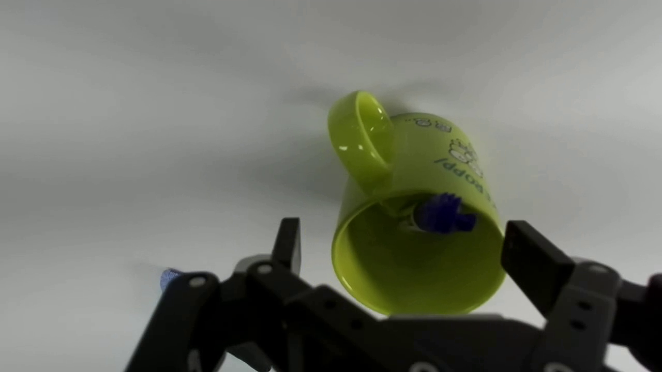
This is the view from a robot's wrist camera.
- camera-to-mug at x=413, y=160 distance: 19.0 cm
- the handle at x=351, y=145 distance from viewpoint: 17.9 cm
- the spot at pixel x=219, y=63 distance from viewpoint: 25.1 cm
